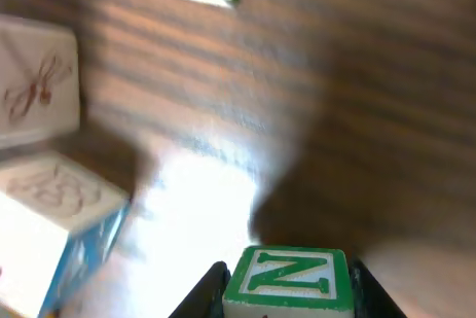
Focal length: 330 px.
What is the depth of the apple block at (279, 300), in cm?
7.4
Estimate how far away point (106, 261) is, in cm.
11.9
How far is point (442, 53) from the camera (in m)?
0.09
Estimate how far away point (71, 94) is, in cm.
10.1
